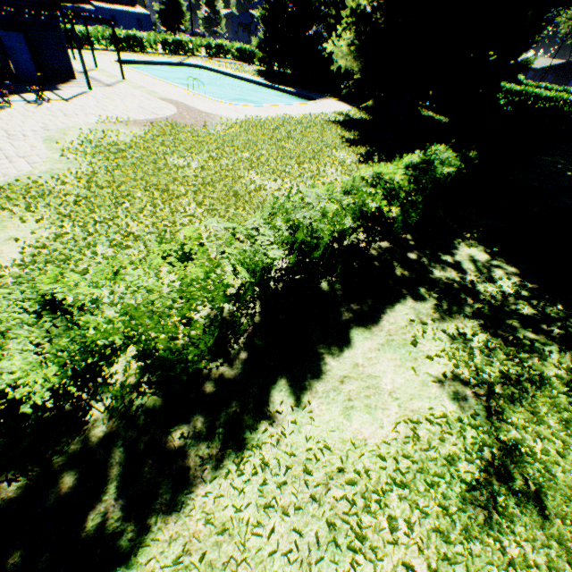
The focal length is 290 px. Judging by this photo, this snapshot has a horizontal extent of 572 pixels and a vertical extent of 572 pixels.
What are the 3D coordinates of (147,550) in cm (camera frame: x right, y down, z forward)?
(-127, 243, 262)

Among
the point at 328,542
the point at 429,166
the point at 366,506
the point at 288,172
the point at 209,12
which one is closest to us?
the point at 328,542

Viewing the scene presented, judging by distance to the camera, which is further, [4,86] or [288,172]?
[4,86]

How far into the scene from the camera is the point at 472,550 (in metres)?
2.73

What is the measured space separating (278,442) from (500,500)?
8.12 feet

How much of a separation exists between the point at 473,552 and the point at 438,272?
5.34m

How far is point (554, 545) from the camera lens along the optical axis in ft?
9.05

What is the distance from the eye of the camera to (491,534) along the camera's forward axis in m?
2.82

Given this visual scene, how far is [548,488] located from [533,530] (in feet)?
1.77

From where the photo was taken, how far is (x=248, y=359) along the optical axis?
14.5 feet

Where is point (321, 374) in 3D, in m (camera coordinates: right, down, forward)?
(0.53, 1.33, 4.31)

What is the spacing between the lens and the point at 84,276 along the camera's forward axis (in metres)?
5.48

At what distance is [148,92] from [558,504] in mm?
24599

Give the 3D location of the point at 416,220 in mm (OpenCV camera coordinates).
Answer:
(3524, -1780, 7750)

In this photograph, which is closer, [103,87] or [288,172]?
[288,172]

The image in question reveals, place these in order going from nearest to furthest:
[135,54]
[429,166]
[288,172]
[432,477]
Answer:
1. [432,477]
2. [429,166]
3. [288,172]
4. [135,54]

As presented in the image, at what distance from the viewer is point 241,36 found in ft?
237

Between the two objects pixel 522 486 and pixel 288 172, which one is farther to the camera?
pixel 288 172

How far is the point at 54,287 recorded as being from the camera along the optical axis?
274 cm

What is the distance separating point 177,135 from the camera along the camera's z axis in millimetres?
12516

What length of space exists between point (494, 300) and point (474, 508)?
14.6 feet

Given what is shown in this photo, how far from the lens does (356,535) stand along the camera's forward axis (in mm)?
2740

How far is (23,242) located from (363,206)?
277 inches
